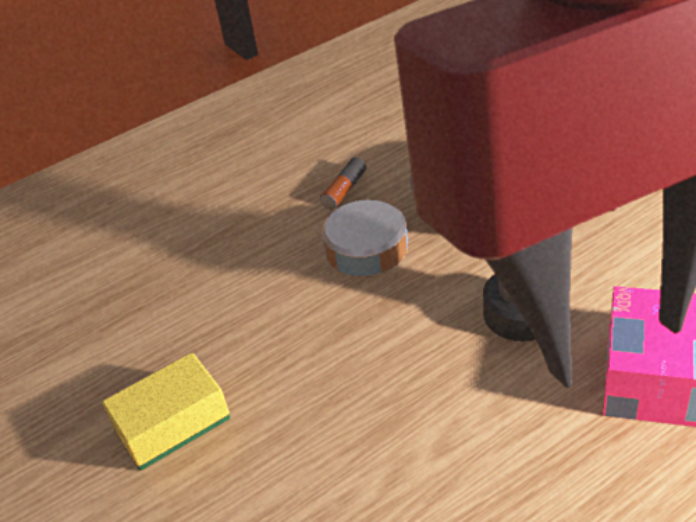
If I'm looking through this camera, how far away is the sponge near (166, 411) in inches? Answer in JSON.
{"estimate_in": 29.8}

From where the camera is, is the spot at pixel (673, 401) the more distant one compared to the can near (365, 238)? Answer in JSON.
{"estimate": false}

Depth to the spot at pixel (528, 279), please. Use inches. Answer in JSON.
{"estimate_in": 10.7}

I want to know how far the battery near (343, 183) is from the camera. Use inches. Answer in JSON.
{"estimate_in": 39.0}

